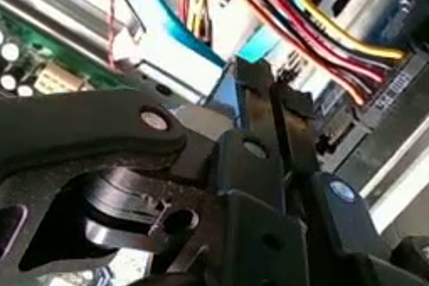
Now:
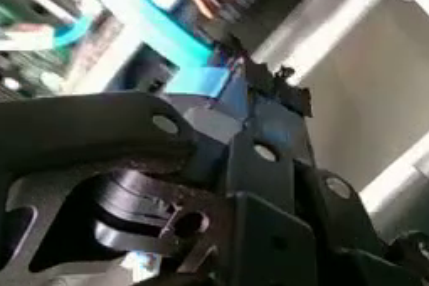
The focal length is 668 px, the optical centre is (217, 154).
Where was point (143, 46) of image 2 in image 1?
hidden
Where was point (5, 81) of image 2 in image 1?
hidden
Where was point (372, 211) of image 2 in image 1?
out of view
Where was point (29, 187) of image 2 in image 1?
on the gripper
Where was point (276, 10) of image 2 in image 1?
out of view
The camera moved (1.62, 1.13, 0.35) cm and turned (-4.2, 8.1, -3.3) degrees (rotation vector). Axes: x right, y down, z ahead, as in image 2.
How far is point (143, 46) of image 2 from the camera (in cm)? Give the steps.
Same point in image 1: hidden, so can't triangulate
Depth: about 18.7 cm
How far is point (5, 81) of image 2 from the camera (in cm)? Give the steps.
Same point in image 1: hidden, so can't triangulate
Depth: about 33.3 cm
